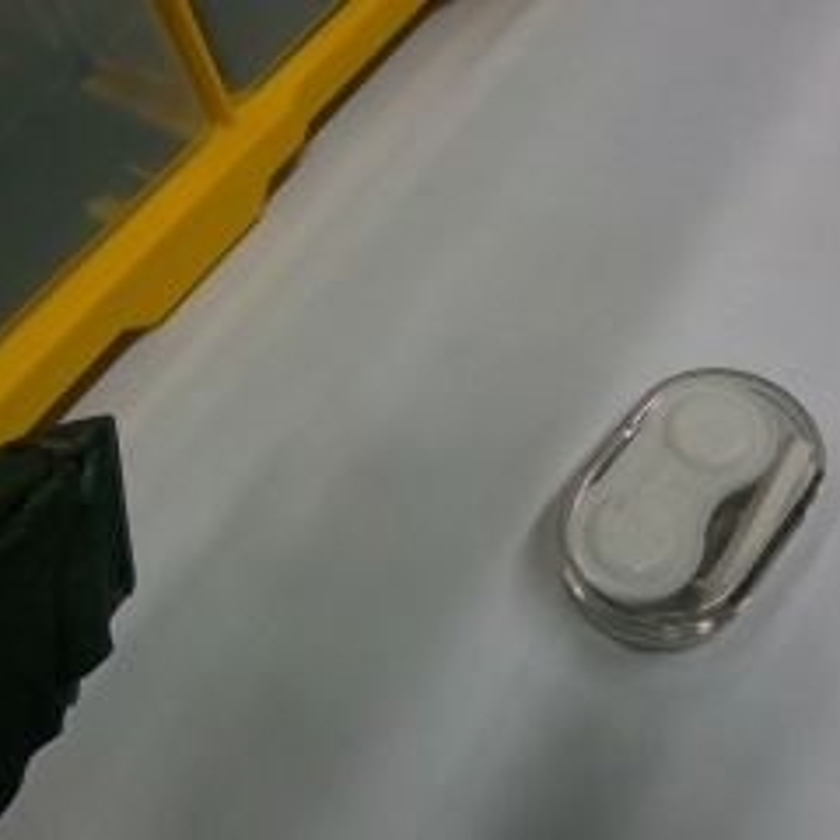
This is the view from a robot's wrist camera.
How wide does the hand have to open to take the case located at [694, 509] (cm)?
about 4.1 cm
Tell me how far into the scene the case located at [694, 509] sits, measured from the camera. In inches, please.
about 6.1 in
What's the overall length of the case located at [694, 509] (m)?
about 0.066 m
